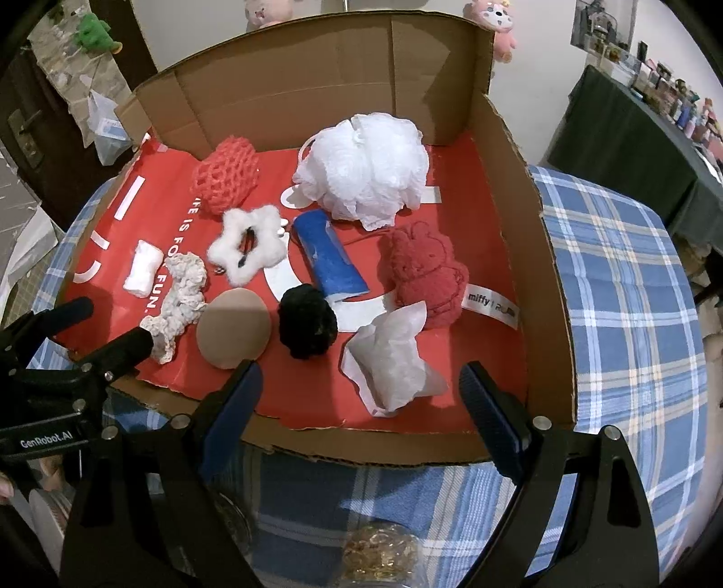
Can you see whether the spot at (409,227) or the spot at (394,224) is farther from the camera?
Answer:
spot at (394,224)
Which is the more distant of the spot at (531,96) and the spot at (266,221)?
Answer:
spot at (531,96)
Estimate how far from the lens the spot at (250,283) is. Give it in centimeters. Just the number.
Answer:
18.8
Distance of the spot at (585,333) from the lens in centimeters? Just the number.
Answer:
14.8
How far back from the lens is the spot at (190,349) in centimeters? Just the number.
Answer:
16.6
